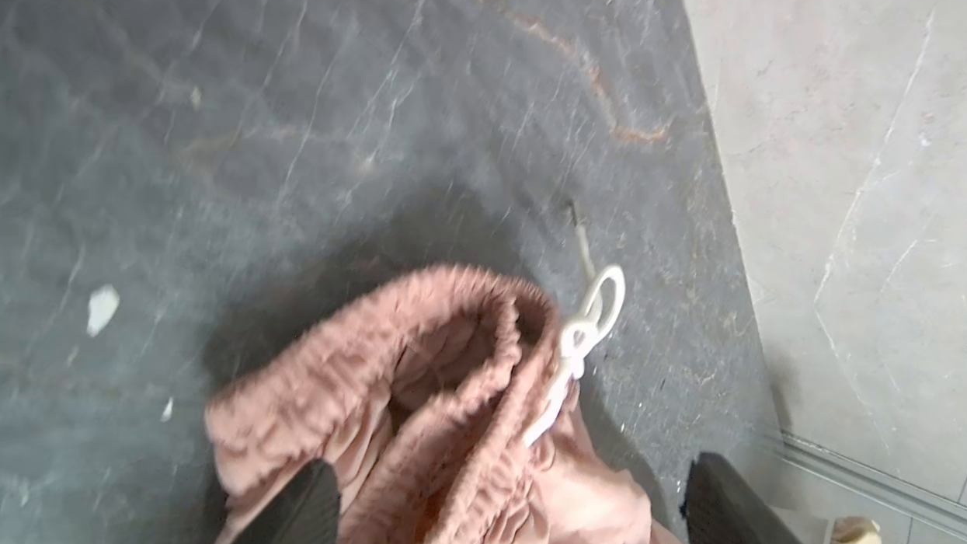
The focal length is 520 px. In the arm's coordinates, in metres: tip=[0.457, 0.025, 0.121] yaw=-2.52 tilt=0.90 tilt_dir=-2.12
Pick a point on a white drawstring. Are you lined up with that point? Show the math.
White drawstring: pixel (586, 327)
Where the gripper would land, going straight down: (274, 355)
Gap right in the picture ≈ 0.103 m
Gap up in the picture ≈ -0.014 m, after correcting for the viewing angle (in raw pixels, the point is above the landing spot)
Picture right, in the arm's axes = (cos(yaw), sin(yaw)) = (cos(-2.52), sin(-2.52)) = (-0.813, -0.582)
Picture up, in the arm's axes = (-sin(yaw), cos(yaw)) = (0.582, -0.813)
Move = gap right × picture right + gap up × picture up = 0.103 × (-0.813, -0.582) + (-0.014) × (0.582, -0.813) = (-0.092, -0.049) m
New position = tip + move = (0.457, 0.025) + (-0.092, -0.049) = (0.365, -0.024) m
Distance to move = √((-0.092)² + (-0.049)²) = 0.104 m
Lined up (within 0.02 m)? 0.104 ≥ 0.02, so no
